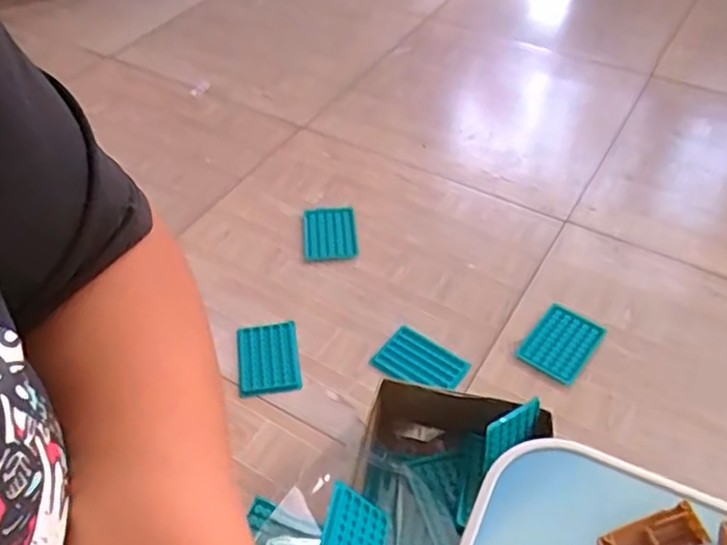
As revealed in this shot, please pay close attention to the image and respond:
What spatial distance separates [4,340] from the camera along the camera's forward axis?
0.20m

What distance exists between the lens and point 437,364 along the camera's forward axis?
40.03 inches

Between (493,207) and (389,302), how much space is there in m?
0.32

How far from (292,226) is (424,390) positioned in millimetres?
492

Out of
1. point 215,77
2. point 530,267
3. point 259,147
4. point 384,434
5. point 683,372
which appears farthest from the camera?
point 215,77

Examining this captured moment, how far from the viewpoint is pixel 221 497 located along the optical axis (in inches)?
9.57

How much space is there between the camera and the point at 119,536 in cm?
22.5

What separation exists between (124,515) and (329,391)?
2.511ft

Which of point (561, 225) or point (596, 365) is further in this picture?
point (561, 225)

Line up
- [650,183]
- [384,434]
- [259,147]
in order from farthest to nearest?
1. [259,147]
2. [650,183]
3. [384,434]

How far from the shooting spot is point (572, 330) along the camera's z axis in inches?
41.72

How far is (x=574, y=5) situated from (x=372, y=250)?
4.392 feet

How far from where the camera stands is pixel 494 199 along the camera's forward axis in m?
1.30

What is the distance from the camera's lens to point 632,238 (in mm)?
1222

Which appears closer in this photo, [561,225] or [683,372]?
[683,372]

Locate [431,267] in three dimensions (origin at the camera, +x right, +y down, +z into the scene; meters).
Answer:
(0.119, -0.008, 1.156)

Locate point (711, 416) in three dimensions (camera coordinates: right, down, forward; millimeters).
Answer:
(499, 206, 941)

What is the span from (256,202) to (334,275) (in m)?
0.25

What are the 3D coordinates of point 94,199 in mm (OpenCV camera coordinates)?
(-117, -32, 284)

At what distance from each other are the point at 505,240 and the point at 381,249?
0.735 feet

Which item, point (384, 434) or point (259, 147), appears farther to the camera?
point (259, 147)

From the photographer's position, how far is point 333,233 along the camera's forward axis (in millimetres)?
1199

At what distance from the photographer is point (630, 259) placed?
1.17 metres
